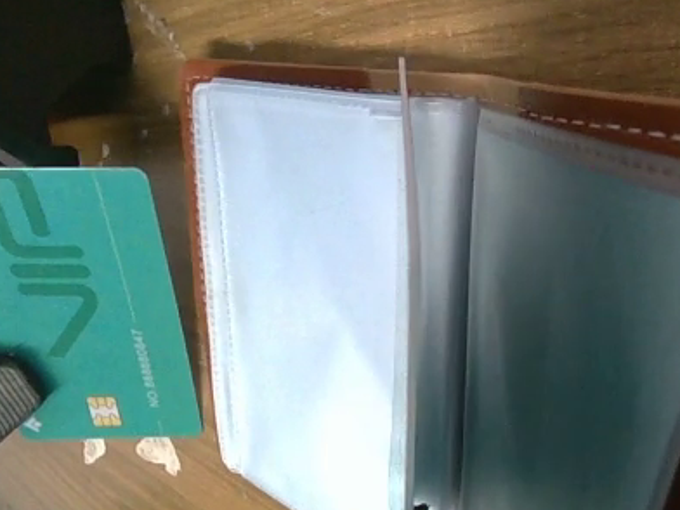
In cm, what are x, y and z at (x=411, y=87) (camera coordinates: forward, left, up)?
(11.6, -1.2, 2.8)

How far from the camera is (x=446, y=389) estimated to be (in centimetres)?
11.0

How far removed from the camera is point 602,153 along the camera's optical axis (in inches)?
3.29

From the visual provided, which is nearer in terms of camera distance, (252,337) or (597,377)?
(597,377)

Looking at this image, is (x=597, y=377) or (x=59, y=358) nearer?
(x=597, y=377)

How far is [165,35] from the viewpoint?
17.7 centimetres

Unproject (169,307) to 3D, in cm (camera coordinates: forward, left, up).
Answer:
(18.5, 4.5, -1.4)

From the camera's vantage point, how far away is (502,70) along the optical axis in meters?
0.104

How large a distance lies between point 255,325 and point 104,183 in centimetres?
5.1

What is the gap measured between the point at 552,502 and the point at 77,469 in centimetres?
27.1

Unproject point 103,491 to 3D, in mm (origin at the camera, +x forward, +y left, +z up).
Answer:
(292, 101, -102)

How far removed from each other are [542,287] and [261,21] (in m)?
0.087

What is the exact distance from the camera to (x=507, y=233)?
9.8 centimetres

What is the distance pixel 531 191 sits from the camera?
0.093 m

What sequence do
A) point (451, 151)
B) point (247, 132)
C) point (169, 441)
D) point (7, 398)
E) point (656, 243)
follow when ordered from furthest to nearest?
1. point (169, 441)
2. point (7, 398)
3. point (247, 132)
4. point (451, 151)
5. point (656, 243)

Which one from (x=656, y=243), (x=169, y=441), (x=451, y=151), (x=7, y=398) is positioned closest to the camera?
(x=656, y=243)

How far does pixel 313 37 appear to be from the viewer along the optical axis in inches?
5.33

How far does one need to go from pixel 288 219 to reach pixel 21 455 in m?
0.326

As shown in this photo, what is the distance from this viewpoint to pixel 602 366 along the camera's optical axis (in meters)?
0.086

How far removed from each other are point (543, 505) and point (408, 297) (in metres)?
0.039

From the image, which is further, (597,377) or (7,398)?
(7,398)

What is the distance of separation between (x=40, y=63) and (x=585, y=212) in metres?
0.140

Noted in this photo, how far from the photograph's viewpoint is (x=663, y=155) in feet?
0.254
